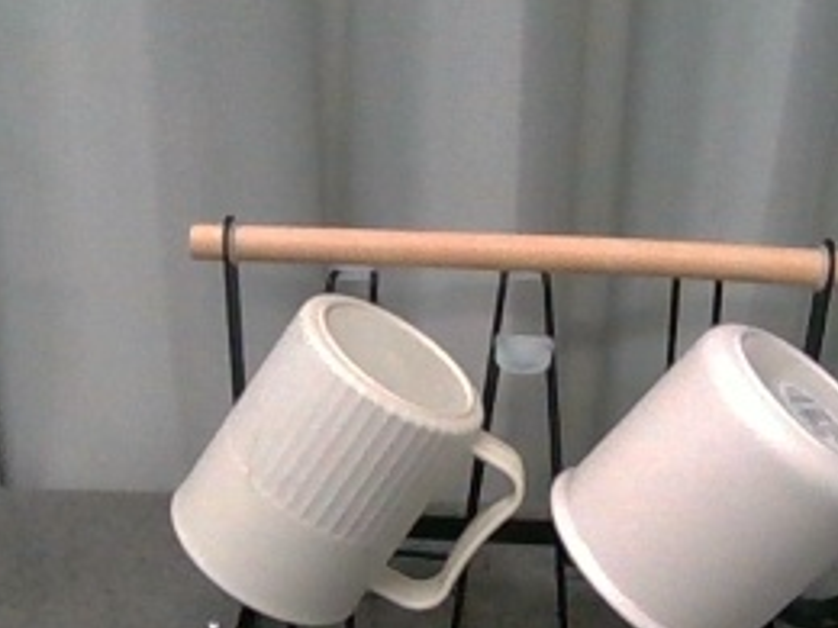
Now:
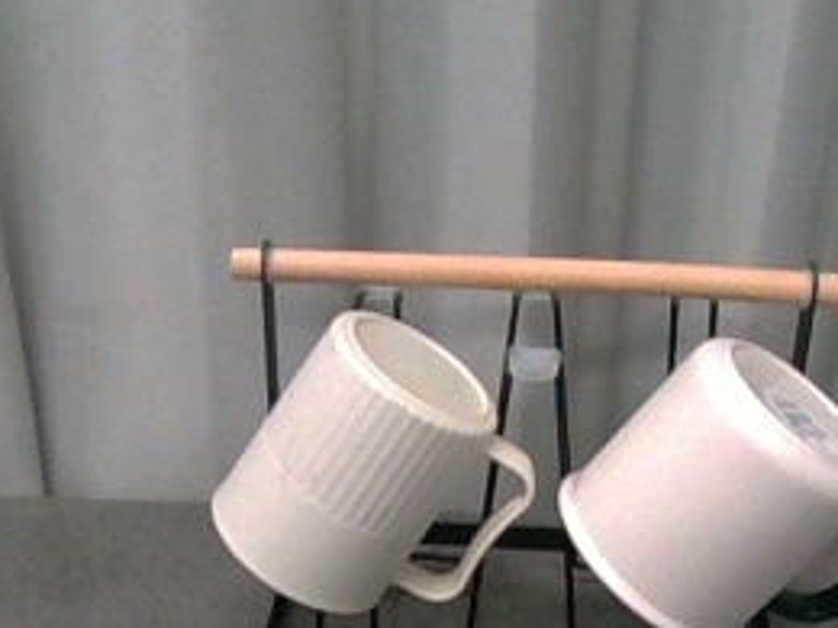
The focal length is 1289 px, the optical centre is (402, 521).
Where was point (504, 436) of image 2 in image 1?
[490, 431]
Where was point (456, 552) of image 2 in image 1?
[440, 549]
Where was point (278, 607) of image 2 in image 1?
[246, 617]
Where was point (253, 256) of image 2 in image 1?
[214, 234]
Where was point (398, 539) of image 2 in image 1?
[374, 546]
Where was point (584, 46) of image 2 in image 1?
[577, 0]
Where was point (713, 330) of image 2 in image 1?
[718, 313]
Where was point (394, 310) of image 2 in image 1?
[370, 292]
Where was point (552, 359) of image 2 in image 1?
[543, 348]
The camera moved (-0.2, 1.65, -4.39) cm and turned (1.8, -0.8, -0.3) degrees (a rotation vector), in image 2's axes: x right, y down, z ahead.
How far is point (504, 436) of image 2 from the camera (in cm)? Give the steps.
Same point in image 1: (490, 431)
Lens distortion: small
With the camera's turn undone = (490, 431) rotated by (-1.8, 0.8, 0.3) degrees = (508, 472)
Disparity in y = 472 − 436 = 36 px
Pixels from centre = 472 − 521 = -49 px
Depth = (focal length × move down − pixels from centre × move ahead) / disparity = (1289 × 1.65 − (-49) × (-4.39)) / 36 = (2126.85 − 215.11) / 36 = 1911.74 / 36 = 53.1 cm
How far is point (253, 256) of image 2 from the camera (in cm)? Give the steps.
Same point in image 1: (214, 234)
Lens distortion: small
With the camera's turn undone = (214, 234) rotated by (-1.8, 0.8, 0.3) degrees = (235, 276)
Disparity in y = 276 − 256 = 20 px
Pixels from centre = 276 − 521 = -245 px
Depth = (focal length × move down − pixels from centre × move ahead) / disparity = (1289 × 1.65 − (-245) × (-4.39)) / 20 = (2126.85 − 1075.55) / 20 = 1051.3 / 20 = 52.6 cm
